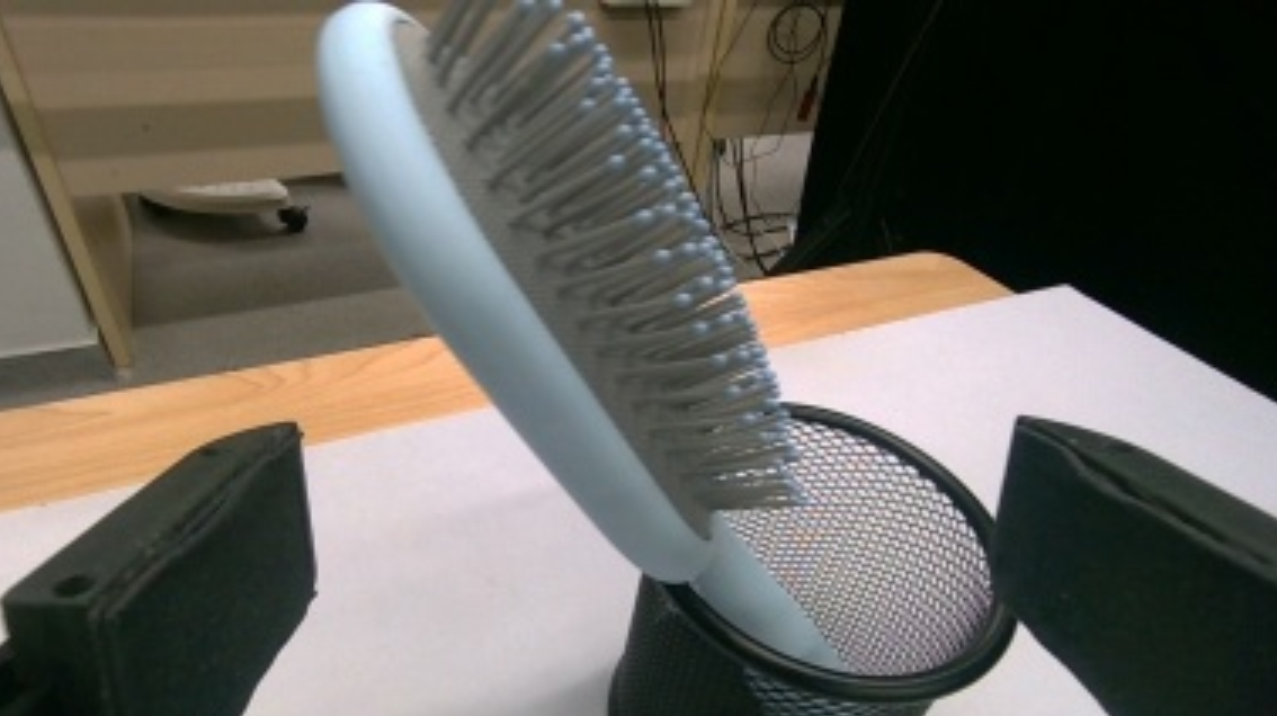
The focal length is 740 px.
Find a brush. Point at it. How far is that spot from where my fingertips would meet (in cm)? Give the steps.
Where the fingertips would meet: pixel (638, 453), depth ≈ 11.4 cm
Brush: pixel (555, 254), depth ≈ 10.1 cm
Forward = object depth - fingertip depth = 10.1 - 11.4 = -1.3 cm
Right of the fingertips ≈ -1.2 cm
Down from the fingertips ≈ -2.8 cm
Straight-line distance = √(forward² + right² + down²) = √((-1.3)² + (-1.2)² + (-2.8)²) = 3.3 cm
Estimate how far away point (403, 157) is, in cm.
8.8
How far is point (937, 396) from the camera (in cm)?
38.7
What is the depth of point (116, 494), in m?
0.290
